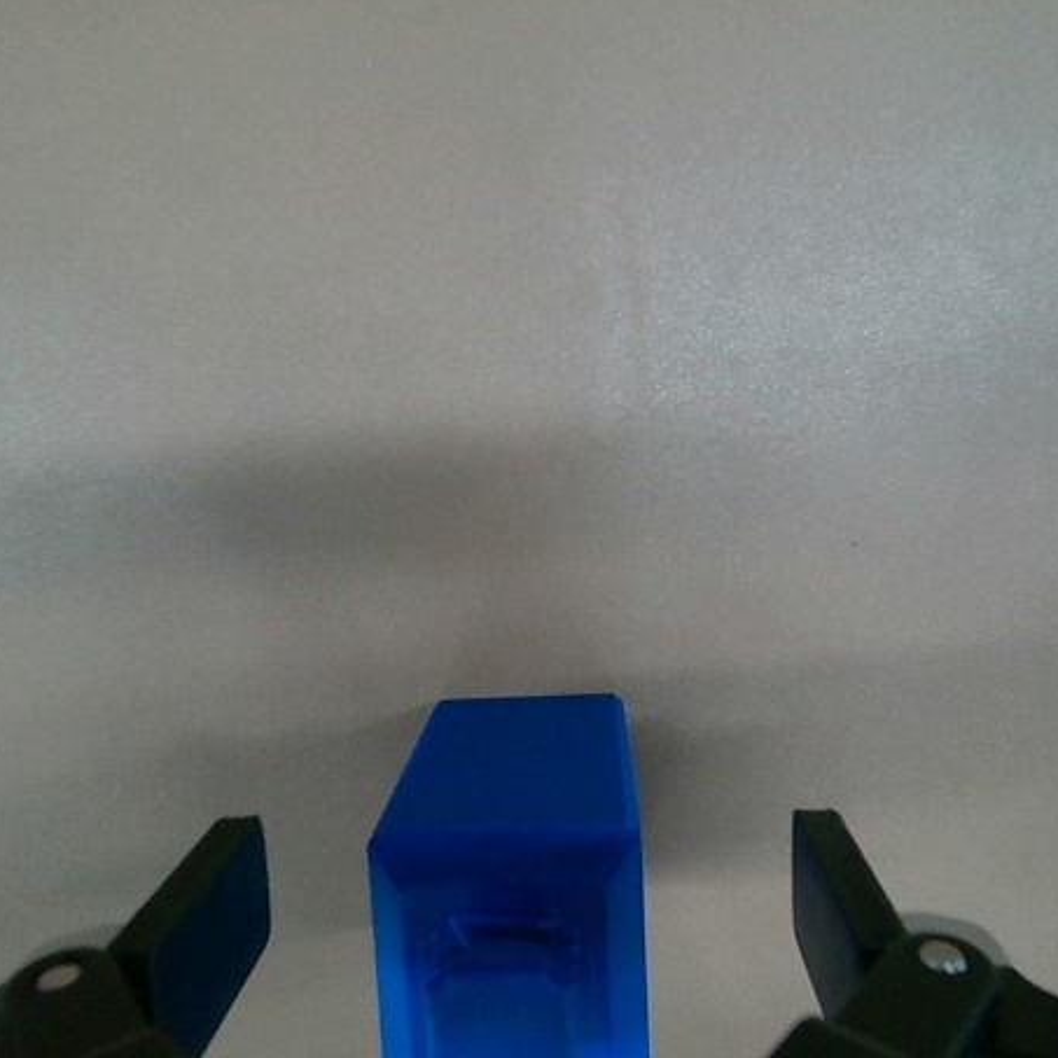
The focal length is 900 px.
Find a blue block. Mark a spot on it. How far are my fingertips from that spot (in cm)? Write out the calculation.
Where the fingertips would meet: pixel (537, 808), depth ≈ 15.5 cm
Blue block: pixel (503, 853), depth ≈ 14.7 cm
Forward = object depth − fingertip depth = 14.7 − 15.5 = -0.8 cm
Right of the fingertips ≈ -0.5 cm
Down from the fingertips ≈ 0.5 cm
Total distance = √(forward² + right² + down²) = √((-0.8)² + (-0.5)² + 0.5²) = 1.1 cm
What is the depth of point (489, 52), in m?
0.20
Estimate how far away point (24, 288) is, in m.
0.20
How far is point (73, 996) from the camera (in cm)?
9.3
